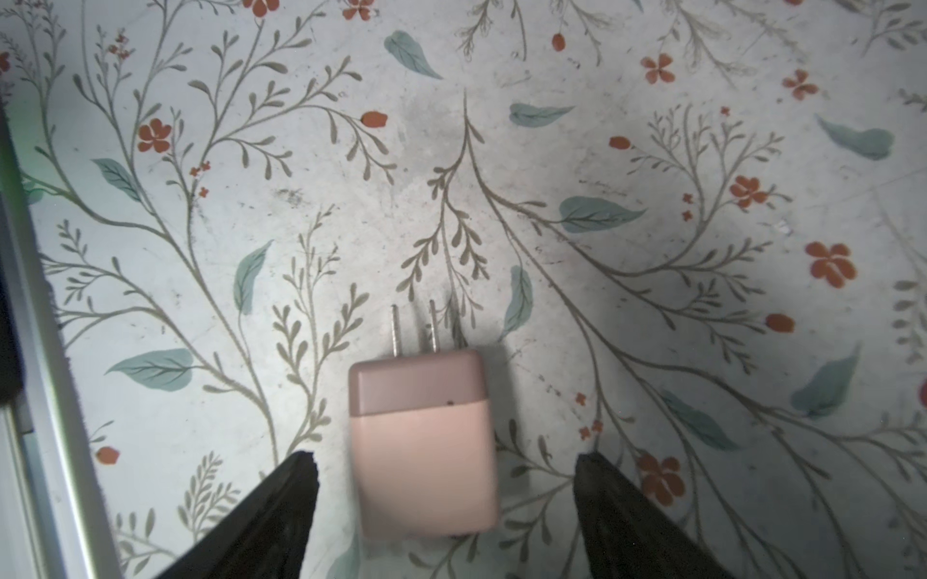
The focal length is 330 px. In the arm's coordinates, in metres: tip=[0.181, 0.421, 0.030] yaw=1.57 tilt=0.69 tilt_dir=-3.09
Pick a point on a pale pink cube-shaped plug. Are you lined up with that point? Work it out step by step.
Pale pink cube-shaped plug: at (424, 450)
Going straight down, the gripper lands at: (455, 471)
Error right in the image: about -0.009 m
Error up in the image: about 0.006 m
Image right, in the arm's axes = (cos(yaw), sin(yaw)) = (cos(1.57), sin(1.57)) = (0.001, 1.000)
Image up, in the arm's axes = (-sin(yaw), cos(yaw)) = (-1.000, 0.001)
Move = error right * image right + error up * image up = -0.009 * (0.001, 1.000) + 0.006 * (-1.000, 0.001) = (-0.006, -0.009) m
Goal = tip + move = (0.181, 0.421) + (-0.006, -0.009) = (0.175, 0.412) m
Length of the move = sqrt((-0.006)^2 + (-0.009)^2) = 0.011 m
Lined up (within 0.02 m)? 0.011 < 0.02, so yes
